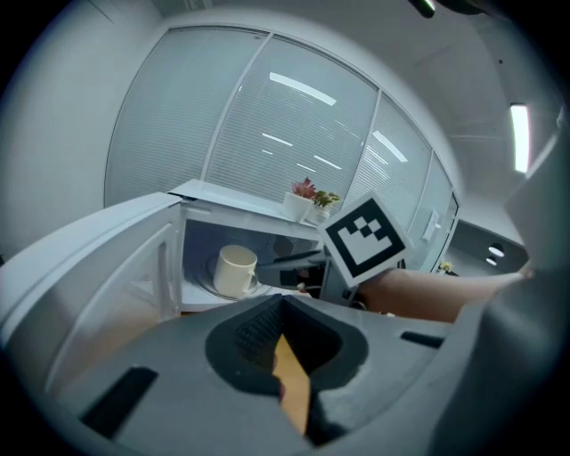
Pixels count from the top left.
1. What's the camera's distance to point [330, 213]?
About 42.1 inches
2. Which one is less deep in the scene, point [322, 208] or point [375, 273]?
Point [375, 273]
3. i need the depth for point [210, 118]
About 27.5 inches
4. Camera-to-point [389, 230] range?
About 3.6 inches
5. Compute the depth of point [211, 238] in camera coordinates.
About 17.4 inches
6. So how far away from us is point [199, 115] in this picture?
About 26.4 inches
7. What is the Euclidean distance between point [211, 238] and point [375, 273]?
About 18.9 inches
